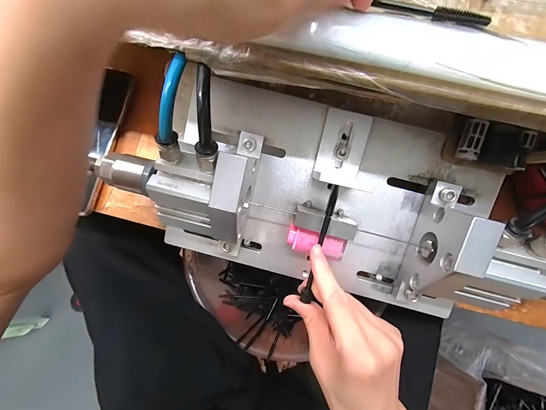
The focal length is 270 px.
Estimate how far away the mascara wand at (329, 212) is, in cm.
21.3
